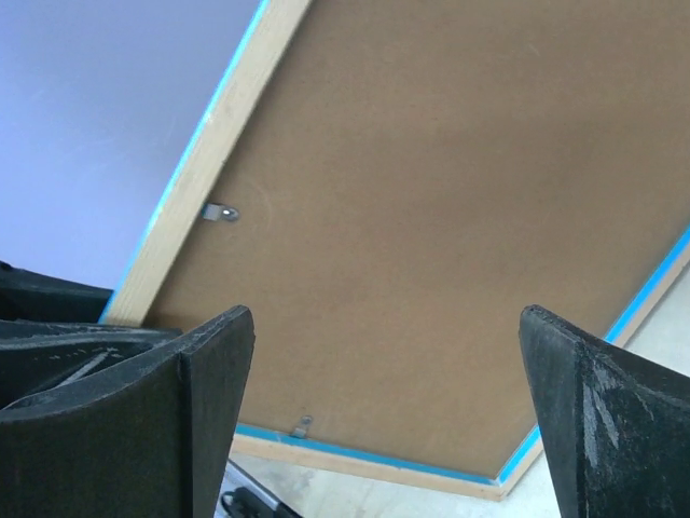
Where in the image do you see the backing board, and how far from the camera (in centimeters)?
(487, 216), 26.7 cm
